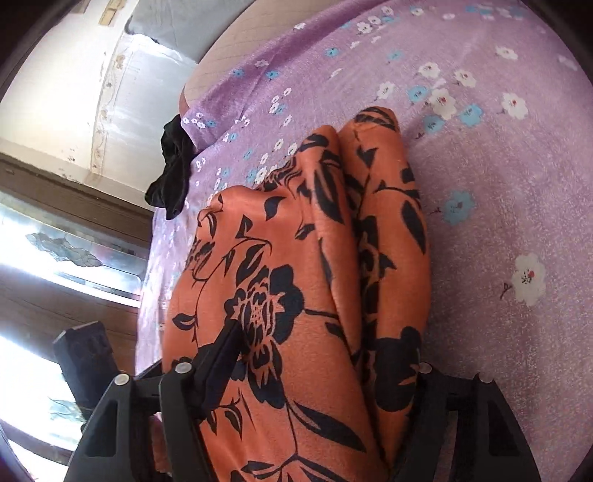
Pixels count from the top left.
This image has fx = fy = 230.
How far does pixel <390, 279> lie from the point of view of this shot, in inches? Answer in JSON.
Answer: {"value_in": 3.1}
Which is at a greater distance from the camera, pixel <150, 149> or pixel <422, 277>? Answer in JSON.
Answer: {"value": "pixel <150, 149>"}
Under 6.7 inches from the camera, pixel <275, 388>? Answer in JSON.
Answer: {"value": true}
